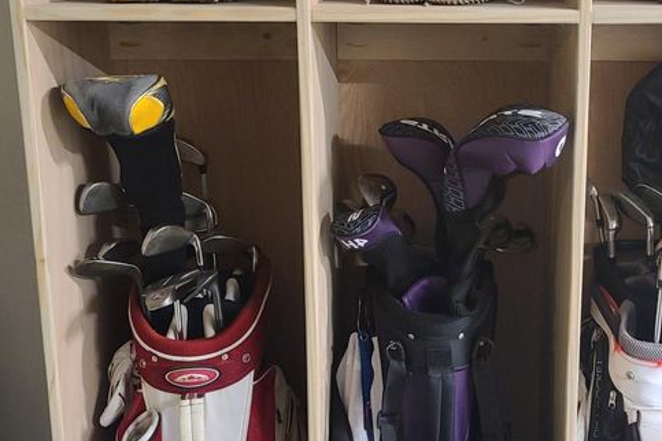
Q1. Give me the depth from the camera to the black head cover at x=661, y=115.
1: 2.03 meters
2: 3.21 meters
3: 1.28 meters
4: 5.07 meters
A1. 1

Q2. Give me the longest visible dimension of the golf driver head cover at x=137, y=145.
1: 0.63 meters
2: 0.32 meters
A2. 2

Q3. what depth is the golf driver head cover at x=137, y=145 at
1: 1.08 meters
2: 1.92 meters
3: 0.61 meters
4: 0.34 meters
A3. 2

